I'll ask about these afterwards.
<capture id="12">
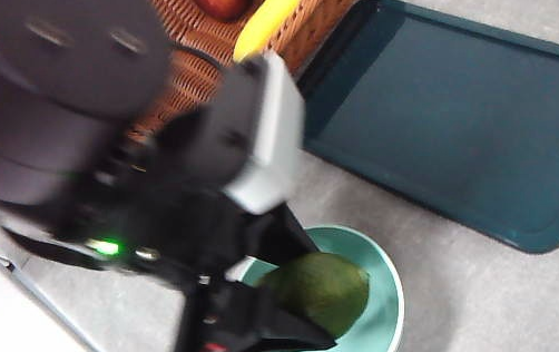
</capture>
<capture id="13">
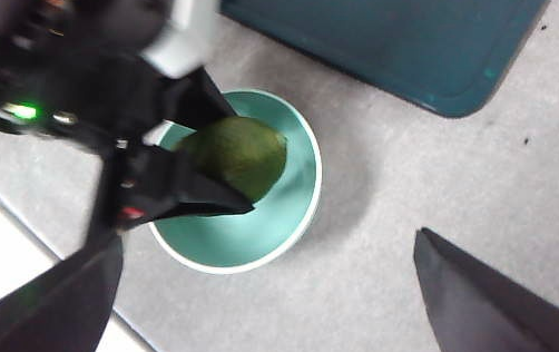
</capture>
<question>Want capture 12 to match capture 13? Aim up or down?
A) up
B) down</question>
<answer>B) down</answer>
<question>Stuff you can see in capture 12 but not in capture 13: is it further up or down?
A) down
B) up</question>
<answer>B) up</answer>
